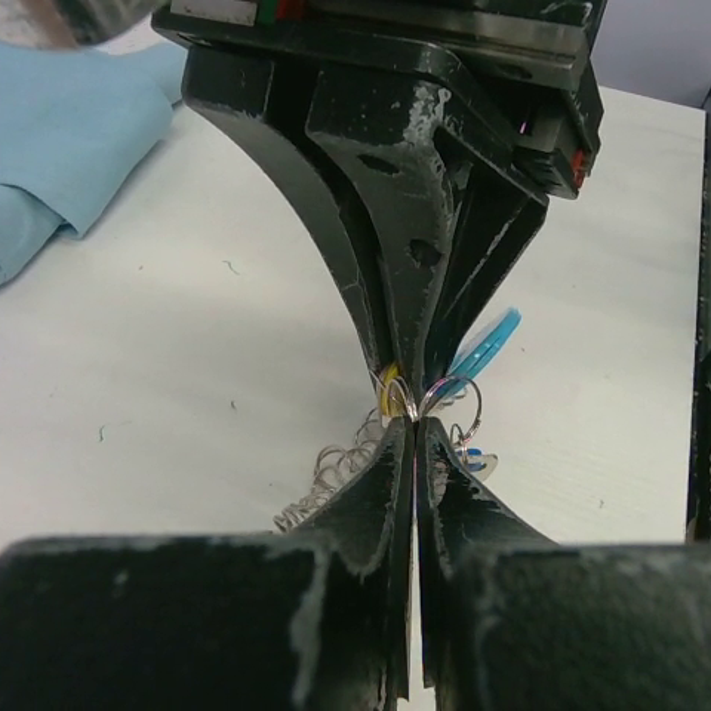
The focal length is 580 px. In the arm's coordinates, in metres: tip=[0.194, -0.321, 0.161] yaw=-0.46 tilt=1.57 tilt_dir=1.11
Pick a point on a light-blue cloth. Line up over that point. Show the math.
Light-blue cloth: at (46, 129)
Spot straight below the gripper: (416, 428)
Error right in the image ≈ -0.253 m
Error up in the image ≈ 0.293 m
Image right, in the arm's axes = (cos(yaw), sin(yaw)) = (cos(-0.46), sin(-0.46)) = (0.896, -0.444)
Image up, in the arm's axes = (-sin(yaw), cos(yaw)) = (0.444, 0.896)
Move = error right × image right + error up × image up = -0.253 × (0.896, -0.444) + 0.293 × (0.444, 0.896) = (-0.097, 0.375) m
Goal = tip + move = (0.194, -0.321) + (-0.097, 0.375) = (0.097, 0.054) m
Length of the move = √((-0.097)² + 0.375²) = 0.387 m
Lined up already (within 0.02 m)? 0.387 ≥ 0.02, so no
